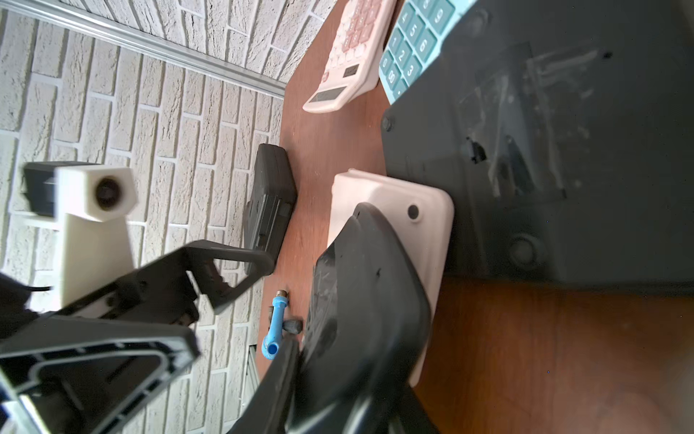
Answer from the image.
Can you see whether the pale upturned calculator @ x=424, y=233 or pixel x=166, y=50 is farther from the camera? pixel x=166, y=50
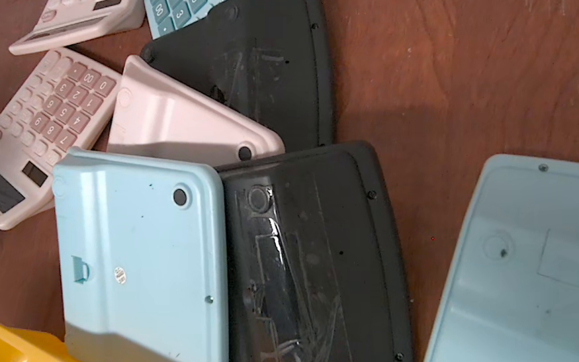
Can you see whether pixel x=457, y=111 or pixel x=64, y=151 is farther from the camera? pixel x=64, y=151
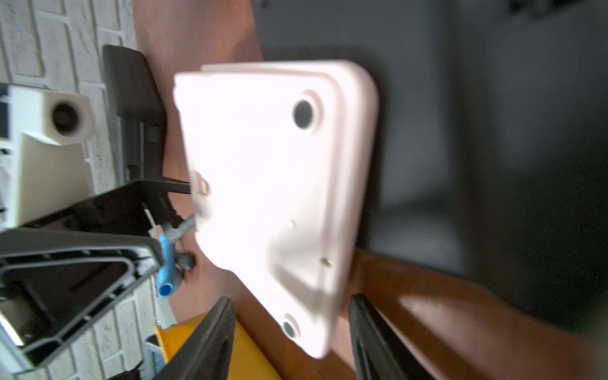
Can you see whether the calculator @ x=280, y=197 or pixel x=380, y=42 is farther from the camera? the calculator @ x=280, y=197
